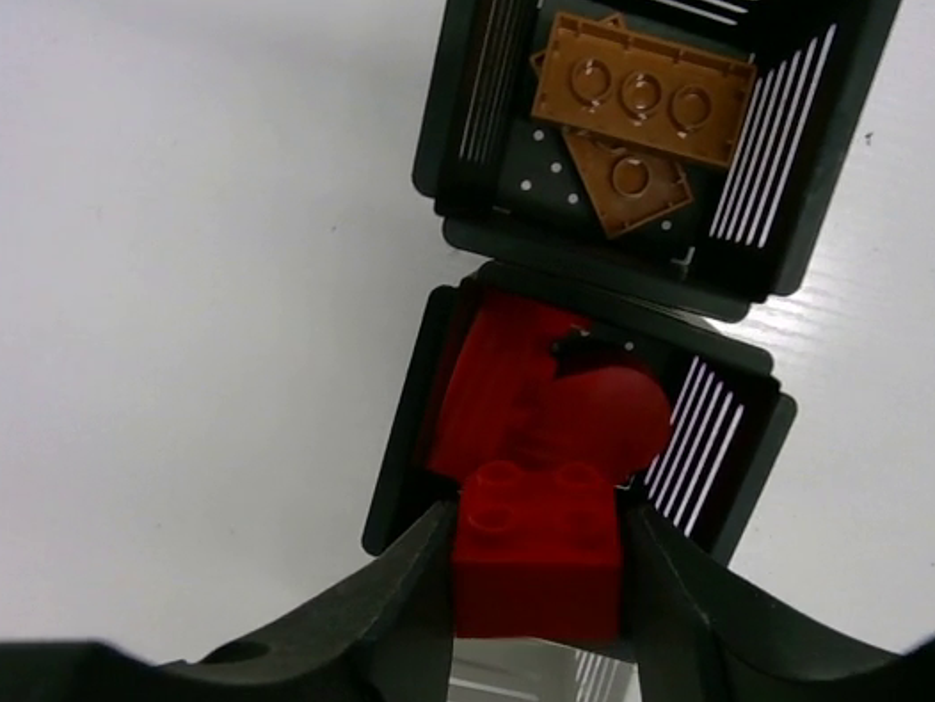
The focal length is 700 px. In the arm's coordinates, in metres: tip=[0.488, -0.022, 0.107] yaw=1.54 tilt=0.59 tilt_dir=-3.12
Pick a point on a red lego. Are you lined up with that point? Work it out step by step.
Red lego: pixel (535, 558)
Going straight down, the gripper lands at: (541, 513)
Offset right in the picture ≈ 0.000 m
Offset up in the picture ≈ -0.001 m
Picture right, in the arm's axes = (cos(yaw), sin(yaw)) = (cos(1.54), sin(1.54)) = (0.031, 1.000)
Picture up, in the arm's axes = (-sin(yaw), cos(yaw)) = (-1.000, 0.031)
Move = offset right × picture right + offset up × picture up = 0.000 × (0.031, 1.000) + (-0.001) × (-1.000, 0.031) = (0.001, 0.000) m
Goal = tip + move = (0.488, -0.022) + (0.001, 0.000) = (0.489, -0.022) m
Length of the move = √(0.001² + 0.000²) = 0.001 m
Lined up (within 0.02 m)? 0.001 < 0.02, so yes
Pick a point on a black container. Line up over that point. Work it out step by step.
Black container: pixel (738, 247)
Going straight down, the gripper lands at: (541, 513)
Offset right in the picture ≈ 0.050 m
Offset up in the picture ≈ 0.053 m
Picture right, in the arm's axes = (cos(yaw), sin(yaw)) = (cos(1.54), sin(1.54)) = (0.031, 1.000)
Picture up, in the arm's axes = (-sin(yaw), cos(yaw)) = (-1.000, 0.031)
Move = offset right × picture right + offset up × picture up = 0.050 × (0.031, 1.000) + 0.053 × (-1.000, 0.031) = (-0.051, 0.052) m
Goal = tip + move = (0.488, -0.022) + (-0.051, 0.052) = (0.437, 0.030) m
Length of the move = √((-0.051)² + 0.052²) = 0.073 m
Lined up already (within 0.02 m)? 0.073 ≥ 0.02, so no
